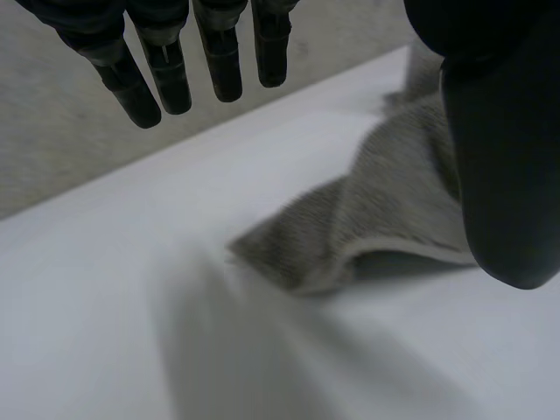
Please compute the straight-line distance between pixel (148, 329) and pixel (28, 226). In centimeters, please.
34.7 cm
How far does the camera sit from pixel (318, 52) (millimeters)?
695 mm
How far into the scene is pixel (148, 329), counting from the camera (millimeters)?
261 mm
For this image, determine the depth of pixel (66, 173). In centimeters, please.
55.7 cm
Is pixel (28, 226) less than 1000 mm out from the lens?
yes
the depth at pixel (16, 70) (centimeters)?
48.5 cm
